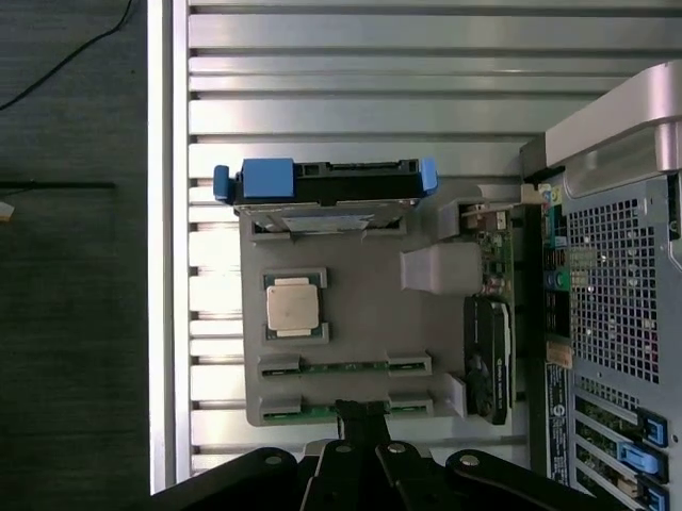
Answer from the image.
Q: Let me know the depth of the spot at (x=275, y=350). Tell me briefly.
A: Looks like 14.4 inches.
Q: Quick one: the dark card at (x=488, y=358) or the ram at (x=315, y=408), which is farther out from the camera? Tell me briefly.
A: The ram is more distant.
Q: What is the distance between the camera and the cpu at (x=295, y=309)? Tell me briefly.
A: 14.0 inches from the camera.
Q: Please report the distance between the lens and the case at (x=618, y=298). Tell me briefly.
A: I'd say 10.8 inches.
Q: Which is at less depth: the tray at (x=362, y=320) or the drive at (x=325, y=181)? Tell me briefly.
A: Pretty sure it's the drive.
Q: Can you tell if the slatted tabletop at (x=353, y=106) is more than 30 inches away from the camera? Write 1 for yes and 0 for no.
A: 0
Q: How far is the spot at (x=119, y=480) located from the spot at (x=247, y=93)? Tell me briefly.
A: Close to 49.2 inches.
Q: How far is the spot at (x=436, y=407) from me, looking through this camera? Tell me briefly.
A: The camera is 14.6 inches from the spot at (x=436, y=407).
